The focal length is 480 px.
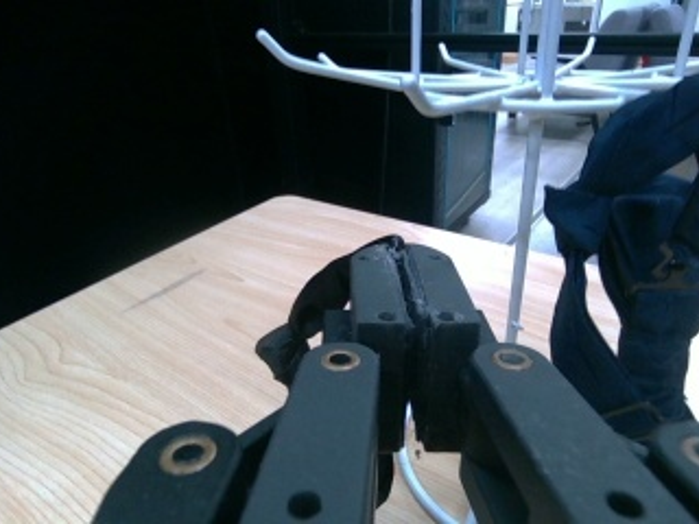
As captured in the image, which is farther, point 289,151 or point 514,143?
point 514,143

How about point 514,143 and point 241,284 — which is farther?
point 514,143

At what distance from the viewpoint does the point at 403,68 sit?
1.25 metres

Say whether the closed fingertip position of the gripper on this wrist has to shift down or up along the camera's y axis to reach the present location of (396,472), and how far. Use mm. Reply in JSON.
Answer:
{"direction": "down", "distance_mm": 111}

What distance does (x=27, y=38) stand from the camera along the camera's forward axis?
2.978 feet

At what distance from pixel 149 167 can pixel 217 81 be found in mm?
304

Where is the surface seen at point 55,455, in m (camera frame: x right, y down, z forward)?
(-0.178, 0.117, 0.290)

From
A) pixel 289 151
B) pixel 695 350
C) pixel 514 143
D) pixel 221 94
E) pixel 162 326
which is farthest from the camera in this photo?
pixel 514 143

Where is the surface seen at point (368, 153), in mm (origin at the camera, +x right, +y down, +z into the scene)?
(57, -330, 1447)

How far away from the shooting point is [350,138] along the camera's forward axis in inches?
57.70

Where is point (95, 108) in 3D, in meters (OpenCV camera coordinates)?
(-0.553, -0.336, 1.039)

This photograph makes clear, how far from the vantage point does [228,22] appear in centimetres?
126.3

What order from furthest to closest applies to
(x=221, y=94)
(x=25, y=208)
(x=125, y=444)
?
1. (x=221, y=94)
2. (x=25, y=208)
3. (x=125, y=444)

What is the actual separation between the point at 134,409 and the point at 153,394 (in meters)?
0.02

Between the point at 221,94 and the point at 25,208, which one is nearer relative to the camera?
the point at 25,208

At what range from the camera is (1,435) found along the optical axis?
1.009ft

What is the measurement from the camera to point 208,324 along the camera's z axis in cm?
39.9

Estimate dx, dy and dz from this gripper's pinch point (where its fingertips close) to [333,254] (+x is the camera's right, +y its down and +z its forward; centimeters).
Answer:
(-2.8, -1.4, 37.8)

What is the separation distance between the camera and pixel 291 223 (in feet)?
1.85

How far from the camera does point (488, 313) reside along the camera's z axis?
382 mm

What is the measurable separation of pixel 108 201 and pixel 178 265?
2.466 feet

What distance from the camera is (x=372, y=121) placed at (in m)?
1.39

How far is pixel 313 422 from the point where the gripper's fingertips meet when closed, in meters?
0.06

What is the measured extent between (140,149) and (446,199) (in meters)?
1.03

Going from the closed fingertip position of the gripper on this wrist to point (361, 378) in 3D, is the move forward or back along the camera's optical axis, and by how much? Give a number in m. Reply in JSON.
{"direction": "back", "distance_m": 0.047}

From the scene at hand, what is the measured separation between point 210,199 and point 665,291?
133.3cm
